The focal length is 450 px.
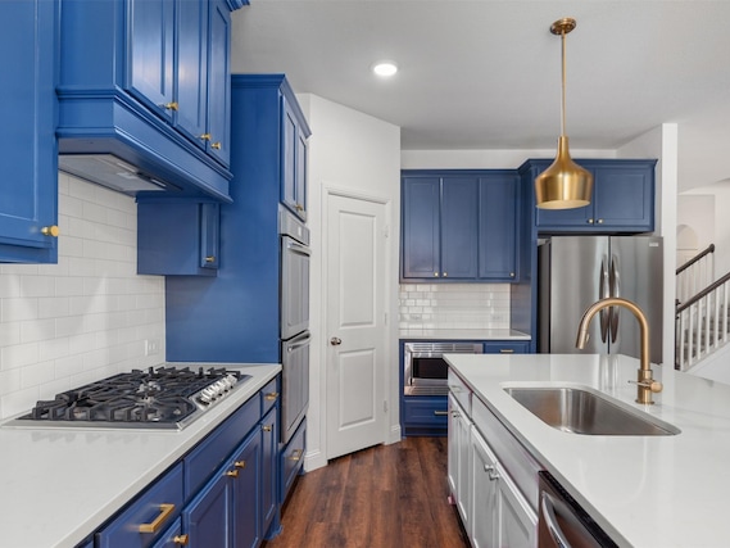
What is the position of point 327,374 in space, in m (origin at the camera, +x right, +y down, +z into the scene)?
(-0.28, 0.74, 3.32)

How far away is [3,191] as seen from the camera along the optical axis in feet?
3.39

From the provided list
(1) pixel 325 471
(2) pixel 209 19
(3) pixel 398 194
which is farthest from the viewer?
(3) pixel 398 194

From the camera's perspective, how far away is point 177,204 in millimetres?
2211

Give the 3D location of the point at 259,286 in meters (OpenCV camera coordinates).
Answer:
(-0.56, 0.07, 2.38)

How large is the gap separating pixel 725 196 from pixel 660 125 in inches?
174

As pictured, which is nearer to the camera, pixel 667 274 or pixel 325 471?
pixel 325 471

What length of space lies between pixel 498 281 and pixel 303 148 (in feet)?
7.65

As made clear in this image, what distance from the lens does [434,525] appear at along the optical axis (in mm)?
2505

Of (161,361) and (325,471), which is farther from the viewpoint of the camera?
(325,471)

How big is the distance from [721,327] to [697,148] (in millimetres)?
2547

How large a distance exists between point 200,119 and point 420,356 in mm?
2827

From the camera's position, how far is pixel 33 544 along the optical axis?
2.42 feet

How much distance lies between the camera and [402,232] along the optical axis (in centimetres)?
434

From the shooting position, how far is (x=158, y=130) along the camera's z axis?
148 centimetres

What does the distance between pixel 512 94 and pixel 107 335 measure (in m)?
3.06

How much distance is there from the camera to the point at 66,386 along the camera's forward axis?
5.63ft

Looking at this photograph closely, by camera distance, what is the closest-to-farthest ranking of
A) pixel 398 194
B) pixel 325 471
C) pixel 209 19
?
pixel 209 19
pixel 325 471
pixel 398 194

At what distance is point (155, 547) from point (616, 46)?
3255 mm

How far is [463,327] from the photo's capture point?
461 centimetres

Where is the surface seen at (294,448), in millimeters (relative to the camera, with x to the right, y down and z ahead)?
(-431, 1067, 2743)

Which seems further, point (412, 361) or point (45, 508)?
point (412, 361)

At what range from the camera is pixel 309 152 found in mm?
3290
